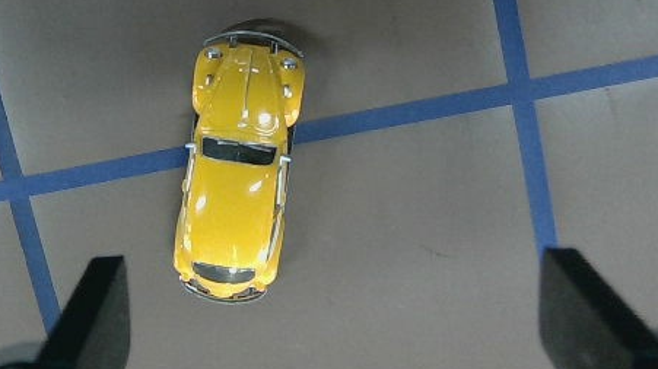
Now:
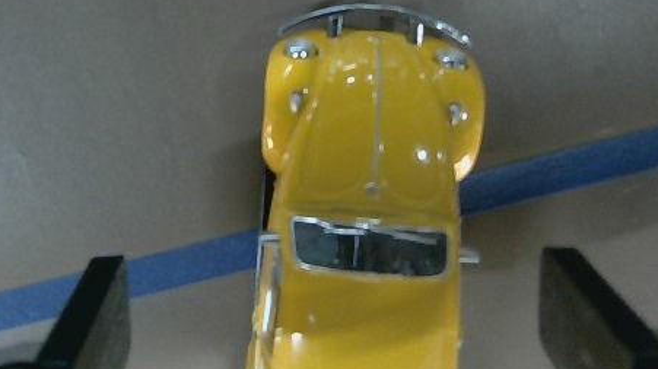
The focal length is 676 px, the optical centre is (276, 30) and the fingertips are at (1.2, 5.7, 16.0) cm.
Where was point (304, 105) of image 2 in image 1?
[212, 82]
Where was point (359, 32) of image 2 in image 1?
[245, 45]
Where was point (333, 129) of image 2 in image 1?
[226, 94]
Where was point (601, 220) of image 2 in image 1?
[369, 150]
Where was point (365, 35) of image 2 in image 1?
[247, 47]
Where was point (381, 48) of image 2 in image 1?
[253, 55]
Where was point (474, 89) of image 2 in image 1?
[299, 79]
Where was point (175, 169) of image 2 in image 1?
[147, 108]
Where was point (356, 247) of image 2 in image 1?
[232, 150]
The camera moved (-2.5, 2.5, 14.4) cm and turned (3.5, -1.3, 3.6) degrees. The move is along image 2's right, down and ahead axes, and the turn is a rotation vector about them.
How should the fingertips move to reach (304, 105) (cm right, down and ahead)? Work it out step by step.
Match in image 1: (212, 82)
Lens distortion: small
With the camera's turn undone = (212, 82) rotated by (-3.5, 1.3, -3.6) degrees = (232, 127)
Disparity in x = 232 − 304 = -72 px
Pixels from centre = 232 − 276 = -44 px
Depth = (focal length × move right − pixels from centre × move ahead) ÷ disparity = (676 × (-2.5) − (-44) × 14.4) ÷ (-72) = (-1690 − (-633.6)) ÷ (-72) = -1056.4 ÷ (-72) = 14.7 cm
Right of the camera = (x − centre x) × depth ÷ focal length = (304 − 276) × 14.7 ÷ 676 = 0.6 cm
Down from the camera = (y − centre y) × depth ÷ focal length = (105 − 30) × 14.7 ÷ 676 = 1.6 cm
From the fingertips = (right, down, depth) − fingertips = (0.6, 1.6, 14.7) − (1.2, 5.7, 16.0) = (-0.6, -4.1, -1.3) cm
Is that point where the fingertips would close? no
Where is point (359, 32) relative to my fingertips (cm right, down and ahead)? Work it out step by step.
Match in image 1: (245, 45)
Lens distortion: small
With the camera's turn undone = (245, 45) rotated by (-3.5, 1.3, -3.6) degrees = (263, 88)
Disparity in x = 263 − 359 = -96 px
Pixels from centre = 263 − 276 = -13 px
Depth = (focal length × move right − pixels from centre × move ahead) ÷ disparity = (676 × (-2.5) − (-13) × 14.4) ÷ (-96) = (-1690 − (-187.2)) ÷ (-96) = -1502.8 ÷ (-96) = 15.7 cm
Right of the camera = (x − centre x) × depth ÷ focal length = (359 − 276) × 15.7 ÷ 676 = 1.9 cm
Down from the camera = (y − centre y) × depth ÷ focal length = (32 − 30) × 15.7 ÷ 676 = 0.0 cm
From the fingertips = (right, down, depth) − fingertips = (1.9, 0.0, 15.7) − (1.2, 5.7, 16.0) = (0.7, -5.7, -0.3) cm
Is that point where the fingertips would close? no
